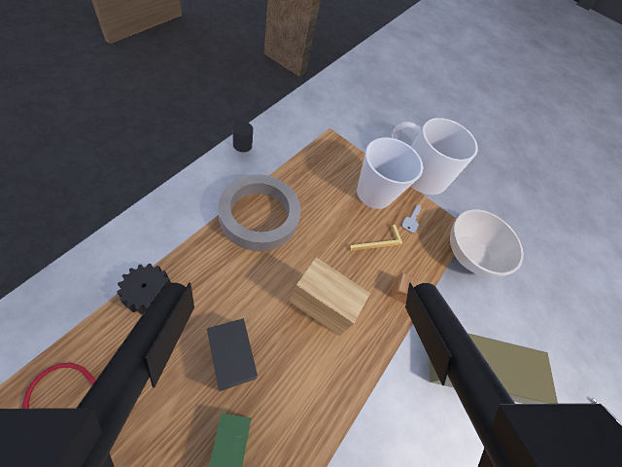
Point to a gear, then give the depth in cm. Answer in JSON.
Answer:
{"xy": [141, 286], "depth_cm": 34.9}

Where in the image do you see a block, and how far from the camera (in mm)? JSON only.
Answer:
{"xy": [231, 354], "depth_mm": 318}

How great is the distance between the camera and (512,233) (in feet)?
1.523

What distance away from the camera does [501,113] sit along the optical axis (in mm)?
683

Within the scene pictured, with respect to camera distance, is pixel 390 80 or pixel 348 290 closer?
pixel 348 290

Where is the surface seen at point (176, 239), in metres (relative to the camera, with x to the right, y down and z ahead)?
(-0.166, 0.008, 0.403)

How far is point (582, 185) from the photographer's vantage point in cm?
61.6

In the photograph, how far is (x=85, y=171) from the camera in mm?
1270

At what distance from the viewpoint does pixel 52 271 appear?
1.170 ft

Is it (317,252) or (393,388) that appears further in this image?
(317,252)

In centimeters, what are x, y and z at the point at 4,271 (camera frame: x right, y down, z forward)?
(-97.5, 12.2, 103.7)

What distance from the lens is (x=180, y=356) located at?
0.339 meters

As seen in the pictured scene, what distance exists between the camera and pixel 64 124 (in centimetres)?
136.2

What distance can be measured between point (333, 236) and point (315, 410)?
21.2 centimetres

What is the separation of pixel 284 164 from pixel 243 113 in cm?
123.8

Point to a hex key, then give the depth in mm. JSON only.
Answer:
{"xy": [380, 243], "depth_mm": 450}

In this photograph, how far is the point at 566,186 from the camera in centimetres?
60.5

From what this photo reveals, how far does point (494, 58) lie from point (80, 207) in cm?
139.2

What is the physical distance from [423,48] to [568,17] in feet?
2.162

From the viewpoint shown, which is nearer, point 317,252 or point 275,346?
point 275,346
